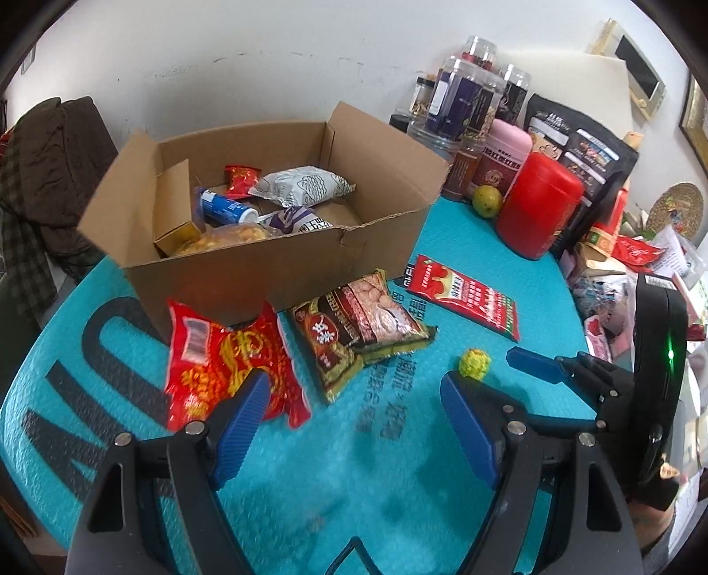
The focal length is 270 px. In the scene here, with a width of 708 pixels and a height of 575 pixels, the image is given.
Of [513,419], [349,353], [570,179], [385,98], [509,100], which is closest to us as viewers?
[513,419]

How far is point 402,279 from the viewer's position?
0.270 meters

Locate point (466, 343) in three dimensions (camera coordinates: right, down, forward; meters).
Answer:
(0.105, 0.041, 0.234)

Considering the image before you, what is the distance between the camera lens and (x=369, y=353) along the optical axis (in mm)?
190

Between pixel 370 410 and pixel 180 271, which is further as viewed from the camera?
pixel 370 410

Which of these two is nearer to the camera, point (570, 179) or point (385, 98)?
point (570, 179)

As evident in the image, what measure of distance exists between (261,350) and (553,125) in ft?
1.781

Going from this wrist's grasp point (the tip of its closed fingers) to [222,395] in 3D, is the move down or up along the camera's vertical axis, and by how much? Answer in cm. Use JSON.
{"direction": "down", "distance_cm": 2.3}

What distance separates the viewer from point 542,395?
21.0 centimetres

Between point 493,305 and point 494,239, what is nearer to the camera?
point 493,305

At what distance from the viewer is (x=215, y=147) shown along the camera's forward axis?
272 mm

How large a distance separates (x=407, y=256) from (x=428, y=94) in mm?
363

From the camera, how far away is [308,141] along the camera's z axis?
0.332m

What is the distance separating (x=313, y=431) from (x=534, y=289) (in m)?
0.326

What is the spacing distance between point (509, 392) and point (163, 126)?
0.952 m

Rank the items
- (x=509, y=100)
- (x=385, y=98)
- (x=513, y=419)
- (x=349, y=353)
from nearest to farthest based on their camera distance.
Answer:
(x=513, y=419) < (x=349, y=353) < (x=509, y=100) < (x=385, y=98)

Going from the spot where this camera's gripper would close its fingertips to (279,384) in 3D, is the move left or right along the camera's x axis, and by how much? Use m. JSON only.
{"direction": "left", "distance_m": 0.044}

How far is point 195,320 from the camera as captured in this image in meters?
0.152

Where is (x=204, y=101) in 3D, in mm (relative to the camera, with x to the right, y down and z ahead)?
(-370, -495, 467)

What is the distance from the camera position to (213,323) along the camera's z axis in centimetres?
16.8

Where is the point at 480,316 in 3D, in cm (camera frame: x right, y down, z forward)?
(12.7, 1.7, 25.0)

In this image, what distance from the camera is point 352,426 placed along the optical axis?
173 mm

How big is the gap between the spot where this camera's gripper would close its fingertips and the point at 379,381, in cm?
7.6

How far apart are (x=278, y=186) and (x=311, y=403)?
217 millimetres

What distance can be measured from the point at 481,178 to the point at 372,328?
37.3cm

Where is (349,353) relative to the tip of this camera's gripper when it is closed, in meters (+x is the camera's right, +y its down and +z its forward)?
(-0.002, 0.001, 0.051)

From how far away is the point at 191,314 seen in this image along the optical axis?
0.500 feet
